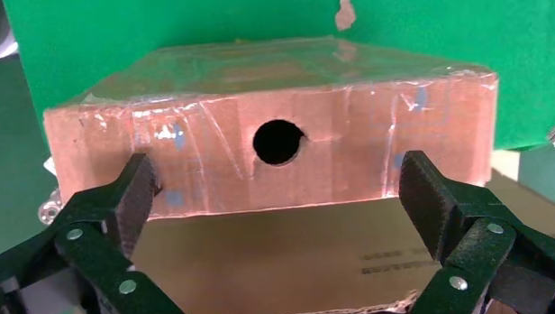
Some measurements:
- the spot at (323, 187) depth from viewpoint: 6.2 inches
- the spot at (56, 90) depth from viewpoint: 14.8 inches
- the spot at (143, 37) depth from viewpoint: 14.5 inches
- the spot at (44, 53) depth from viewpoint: 14.3 inches
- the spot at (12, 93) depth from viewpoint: 15.6 inches
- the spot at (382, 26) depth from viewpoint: 15.1 inches
